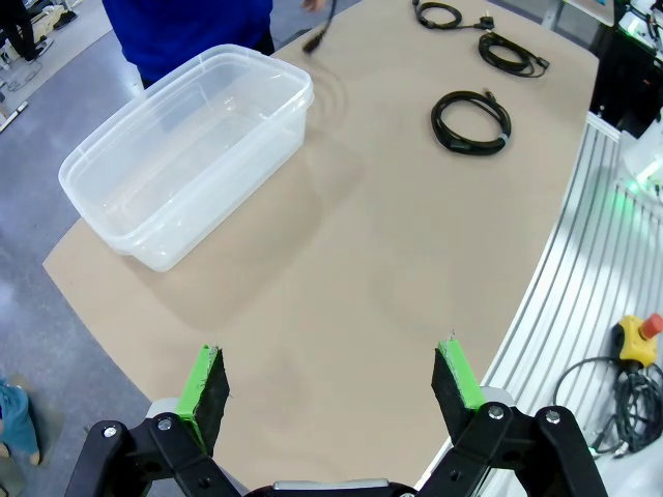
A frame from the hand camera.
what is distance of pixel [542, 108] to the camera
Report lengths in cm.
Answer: 60.5
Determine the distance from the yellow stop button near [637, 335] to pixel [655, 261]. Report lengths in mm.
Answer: 271
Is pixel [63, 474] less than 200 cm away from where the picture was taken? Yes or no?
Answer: yes
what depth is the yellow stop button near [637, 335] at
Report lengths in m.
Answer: 0.486
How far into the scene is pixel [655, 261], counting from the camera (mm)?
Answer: 619
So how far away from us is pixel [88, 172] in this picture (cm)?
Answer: 44.0
